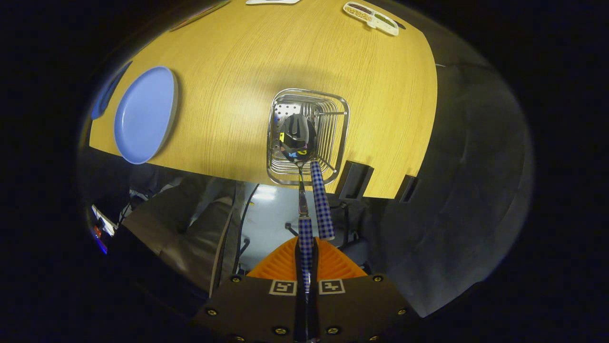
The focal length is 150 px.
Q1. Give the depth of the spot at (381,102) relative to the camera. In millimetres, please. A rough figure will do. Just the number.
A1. 237

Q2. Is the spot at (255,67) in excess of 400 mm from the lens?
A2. no

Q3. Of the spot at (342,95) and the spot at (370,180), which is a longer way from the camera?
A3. spot at (370,180)

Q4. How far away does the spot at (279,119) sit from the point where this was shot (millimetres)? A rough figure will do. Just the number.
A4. 214

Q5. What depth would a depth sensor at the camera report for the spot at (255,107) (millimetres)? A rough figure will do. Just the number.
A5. 208

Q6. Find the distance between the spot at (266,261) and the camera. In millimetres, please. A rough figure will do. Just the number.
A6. 94

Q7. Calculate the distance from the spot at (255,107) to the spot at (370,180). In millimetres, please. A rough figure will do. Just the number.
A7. 266

